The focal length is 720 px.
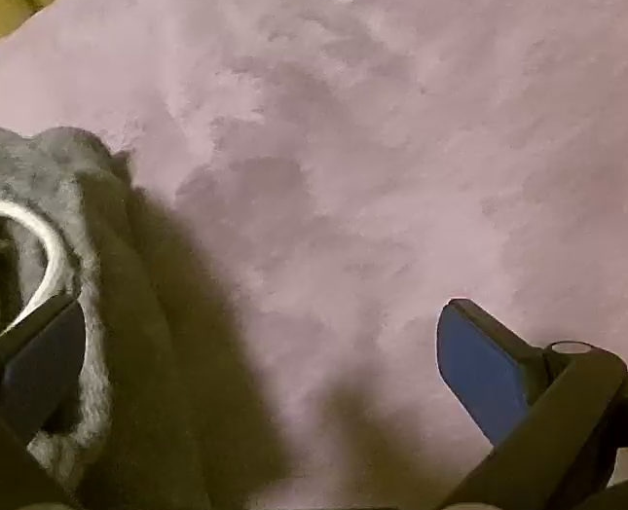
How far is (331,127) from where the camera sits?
0.313m

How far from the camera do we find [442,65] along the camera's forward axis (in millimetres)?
302

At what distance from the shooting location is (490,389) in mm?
111

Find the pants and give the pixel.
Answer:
(16, 241)

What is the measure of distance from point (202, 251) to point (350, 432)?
11.2 cm

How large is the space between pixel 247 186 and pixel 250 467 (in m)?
0.128

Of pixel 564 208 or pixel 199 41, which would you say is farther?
pixel 199 41

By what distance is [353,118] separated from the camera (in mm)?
310

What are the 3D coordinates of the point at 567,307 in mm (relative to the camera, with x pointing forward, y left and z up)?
(217, -79, -18)

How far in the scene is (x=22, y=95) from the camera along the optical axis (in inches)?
18.31

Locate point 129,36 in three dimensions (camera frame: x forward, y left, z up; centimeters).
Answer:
(44.3, 11.8, 13.9)

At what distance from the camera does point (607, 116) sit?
0.247 metres

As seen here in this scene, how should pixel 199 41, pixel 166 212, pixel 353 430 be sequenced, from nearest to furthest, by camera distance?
1. pixel 353 430
2. pixel 166 212
3. pixel 199 41

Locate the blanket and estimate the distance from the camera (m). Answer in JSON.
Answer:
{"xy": [541, 27], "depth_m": 0.286}

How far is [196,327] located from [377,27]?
16.6 centimetres

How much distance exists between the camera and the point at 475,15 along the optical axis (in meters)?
0.310

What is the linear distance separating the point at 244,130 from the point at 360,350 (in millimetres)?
138

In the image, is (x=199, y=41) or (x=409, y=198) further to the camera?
(x=199, y=41)

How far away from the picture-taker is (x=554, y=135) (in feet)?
0.835
